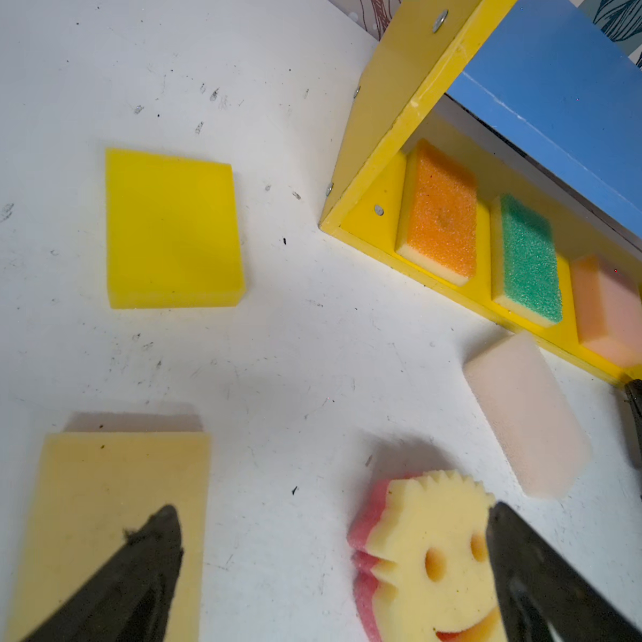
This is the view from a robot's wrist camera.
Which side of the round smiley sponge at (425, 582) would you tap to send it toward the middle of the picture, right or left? right
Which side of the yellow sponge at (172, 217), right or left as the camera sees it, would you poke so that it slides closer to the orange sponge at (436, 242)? left
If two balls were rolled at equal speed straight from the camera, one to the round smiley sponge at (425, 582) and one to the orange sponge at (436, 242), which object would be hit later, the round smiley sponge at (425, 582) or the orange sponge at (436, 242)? the orange sponge
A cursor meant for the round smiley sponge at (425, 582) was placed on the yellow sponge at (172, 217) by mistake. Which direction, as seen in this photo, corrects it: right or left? right
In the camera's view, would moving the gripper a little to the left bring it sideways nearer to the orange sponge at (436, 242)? no
